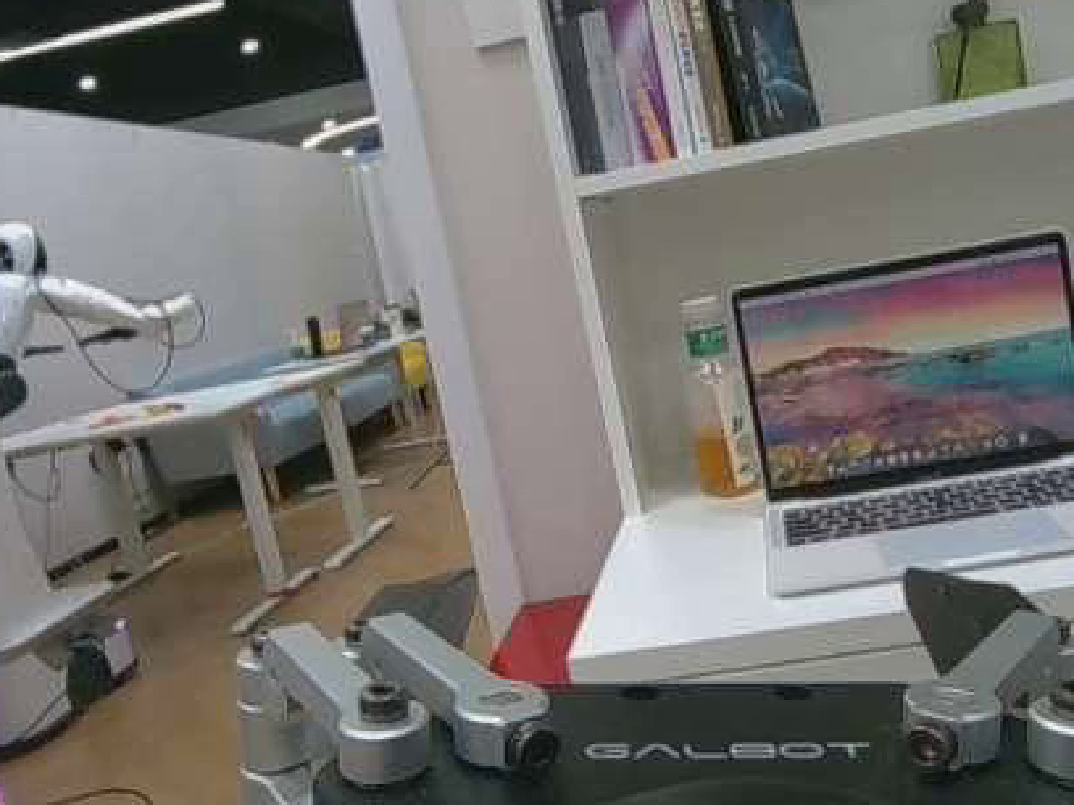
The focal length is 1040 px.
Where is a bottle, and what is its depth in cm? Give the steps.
Position in the image: (722, 427)
Edge pixels: (705, 299), (729, 494)
Size in the image = √((729 − 705)² + (494 − 299)²) = 196 px
Actual size ≈ 19.6 cm
Depth = focal length × actual size ÷ size in the image = 1040 × 19.6 ÷ 196 = 104.0 cm
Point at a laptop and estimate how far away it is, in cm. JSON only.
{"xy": [914, 382], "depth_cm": 91.3}
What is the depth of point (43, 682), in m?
2.70
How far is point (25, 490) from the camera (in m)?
3.96
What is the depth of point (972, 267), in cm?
89.3
